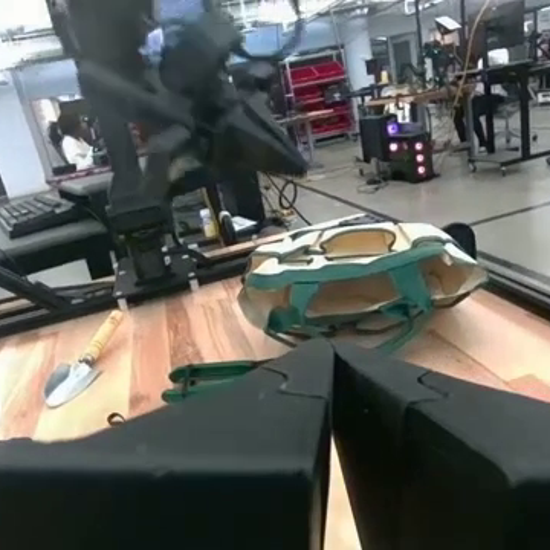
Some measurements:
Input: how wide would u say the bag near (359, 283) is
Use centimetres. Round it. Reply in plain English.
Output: Side to side, the width of the bag near (359, 283) is about 12 cm.
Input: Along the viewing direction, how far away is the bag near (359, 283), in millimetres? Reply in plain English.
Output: The bag near (359, 283) is at a depth of 478 mm.
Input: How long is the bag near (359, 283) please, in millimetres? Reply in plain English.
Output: A ruler laid along the bag near (359, 283) would read about 230 mm.
